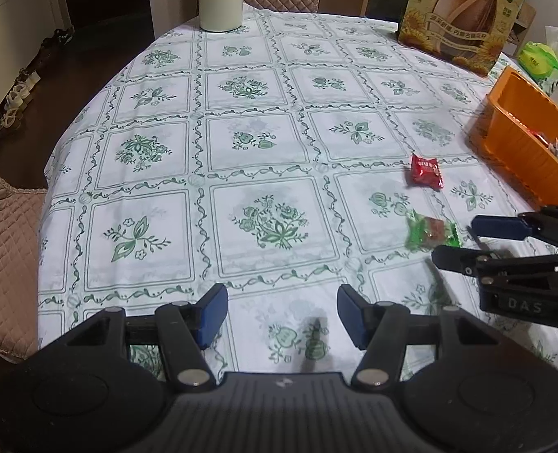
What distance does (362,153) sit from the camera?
26.9 cm

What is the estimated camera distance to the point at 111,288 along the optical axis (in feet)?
0.616

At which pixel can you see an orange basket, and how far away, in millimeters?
(528, 120), 342 millimeters

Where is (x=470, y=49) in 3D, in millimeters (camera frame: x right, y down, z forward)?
(329, -302, 382)

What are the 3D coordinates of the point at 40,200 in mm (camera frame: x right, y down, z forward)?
(-591, -58, 585)

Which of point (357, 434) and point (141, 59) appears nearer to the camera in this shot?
point (357, 434)

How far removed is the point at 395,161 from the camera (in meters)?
0.270

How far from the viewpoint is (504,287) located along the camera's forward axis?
132mm

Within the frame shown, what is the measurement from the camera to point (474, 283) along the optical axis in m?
0.211

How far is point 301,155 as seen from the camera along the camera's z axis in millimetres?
261

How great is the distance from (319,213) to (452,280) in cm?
12.1

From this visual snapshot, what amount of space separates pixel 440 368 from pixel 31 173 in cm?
167.5

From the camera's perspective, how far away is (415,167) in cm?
24.7

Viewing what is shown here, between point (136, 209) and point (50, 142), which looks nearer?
point (136, 209)

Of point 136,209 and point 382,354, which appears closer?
point 382,354

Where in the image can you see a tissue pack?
(545,59)

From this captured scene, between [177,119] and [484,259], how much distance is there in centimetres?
28.8

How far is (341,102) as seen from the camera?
0.310 metres

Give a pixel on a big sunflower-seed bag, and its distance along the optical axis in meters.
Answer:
(467, 10), 0.322 meters

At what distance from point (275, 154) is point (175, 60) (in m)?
0.213
